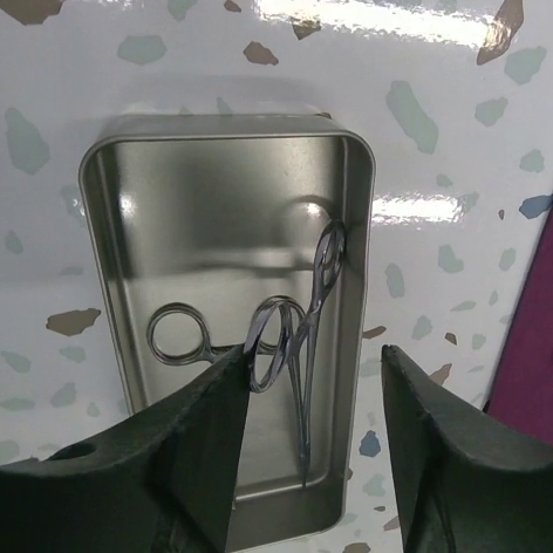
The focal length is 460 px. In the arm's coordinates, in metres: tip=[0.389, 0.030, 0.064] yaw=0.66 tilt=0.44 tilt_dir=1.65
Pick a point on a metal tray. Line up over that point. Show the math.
Metal tray: pixel (209, 207)
Where the gripper would land: (291, 280)
Gap right in the image: about -0.030 m
Gap up in the image: about 0.035 m
Image right, in the arm's axes = (cos(yaw), sin(yaw)) = (cos(0.66), sin(0.66)) = (0.790, 0.613)
Image up, in the arm's axes = (-sin(yaw), cos(yaw)) = (-0.613, 0.790)
Move = gap right * image right + gap up * image up = -0.030 * (0.790, 0.613) + 0.035 * (-0.613, 0.790) = (-0.045, 0.009) m
Target = tip + move = (0.389, 0.030) + (-0.045, 0.009) = (0.344, 0.039) m
Length of the move = sqrt((-0.045)^2 + 0.009^2) = 0.046 m
Lined up before the move (within 0.02 m)? 0.046 >= 0.02, so no
